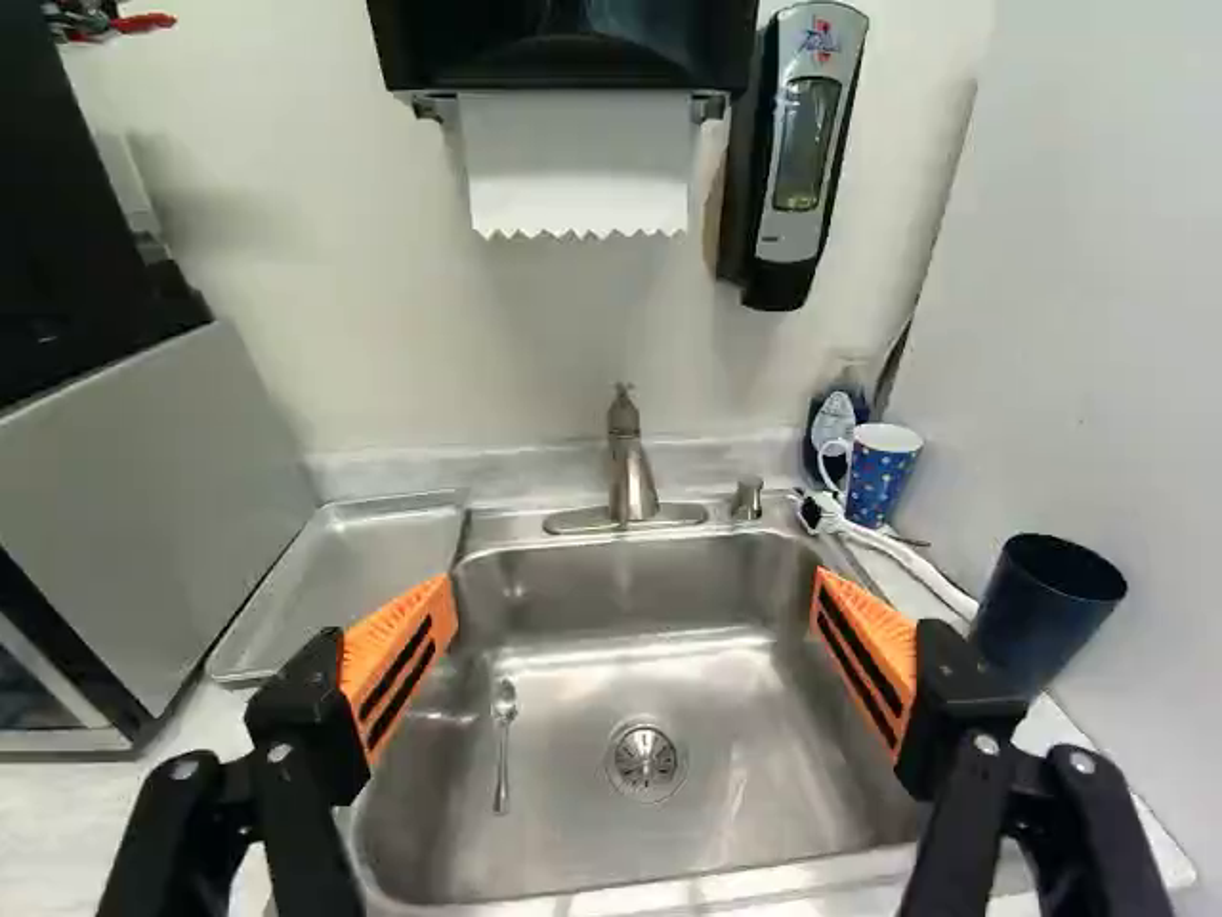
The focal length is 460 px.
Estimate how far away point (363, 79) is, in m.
0.489
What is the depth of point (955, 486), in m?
0.583
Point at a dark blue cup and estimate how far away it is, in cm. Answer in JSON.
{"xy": [1051, 593], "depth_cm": 36.5}
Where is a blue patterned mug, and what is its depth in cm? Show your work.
Position in the image: (884, 449)
Edges: (821, 446), (903, 487)
Apparent size = sqrt((903 - 821)**2 + (487 - 446)**2) = 92 px
Physical size ~ 13.1 cm
Distance = focal length * physical size / apparent size = 460 * 13.1 / 92 = 65.5 cm
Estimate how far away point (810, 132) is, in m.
0.486
